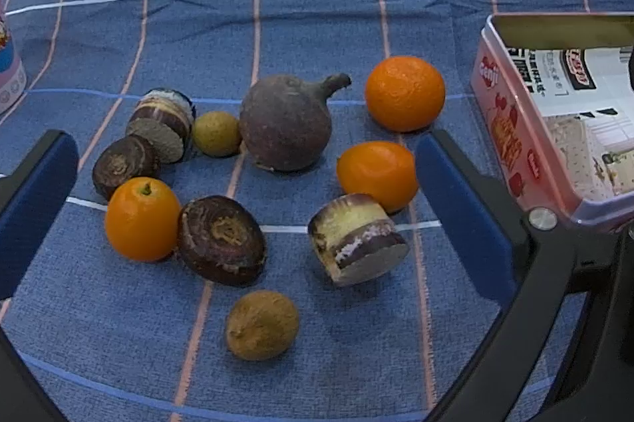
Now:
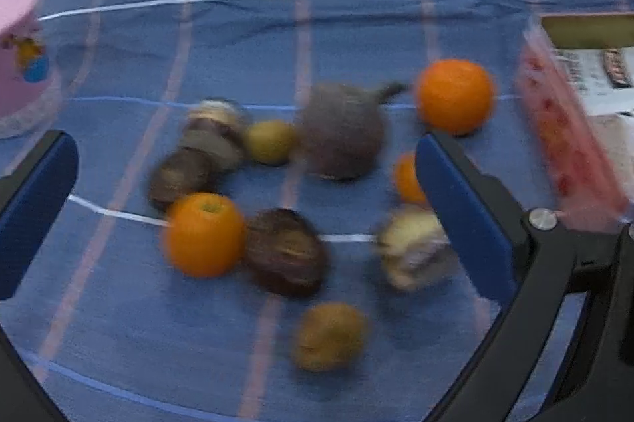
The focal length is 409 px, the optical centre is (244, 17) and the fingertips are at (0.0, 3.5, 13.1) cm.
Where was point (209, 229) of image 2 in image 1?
[144, 212]
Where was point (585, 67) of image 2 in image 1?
[544, 67]
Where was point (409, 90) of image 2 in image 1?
[358, 86]
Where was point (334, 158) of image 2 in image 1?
[276, 150]
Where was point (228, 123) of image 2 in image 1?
[176, 114]
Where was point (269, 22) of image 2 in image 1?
[225, 19]
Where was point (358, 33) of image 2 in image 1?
[314, 30]
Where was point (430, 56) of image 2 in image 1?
[384, 54]
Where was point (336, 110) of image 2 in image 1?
[278, 103]
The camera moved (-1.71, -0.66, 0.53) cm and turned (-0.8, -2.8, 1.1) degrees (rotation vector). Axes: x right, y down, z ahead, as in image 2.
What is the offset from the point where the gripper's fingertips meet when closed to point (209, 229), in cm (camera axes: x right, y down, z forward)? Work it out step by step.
Same point in image 1: (144, 212)
Lens distortion: too large to triangulate
Depth by eye ≈ 14.5 cm
Right of the camera ≈ -1.4 cm
Down from the camera ≈ 8.4 cm
From the fingertips = (right, down, depth) − fingertips = (-1.4, 8.4, 14.5) − (0.0, 3.5, 13.1) = (-1.4, 4.9, 1.4) cm
Would closing now pinch that exact spot? no
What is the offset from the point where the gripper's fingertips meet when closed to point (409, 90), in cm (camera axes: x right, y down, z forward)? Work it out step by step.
Same point in image 1: (358, 86)
Lens distortion: too large to triangulate
Depth by eye ≈ 23.8 cm
Right of the camera ≈ 10.3 cm
Down from the camera ≈ 4.5 cm
From the fingertips = (right, down, depth) − fingertips = (10.3, 4.5, 23.8) − (0.0, 3.5, 13.1) = (10.3, 1.0, 10.7) cm
Would closing now pinch that exact spot? no
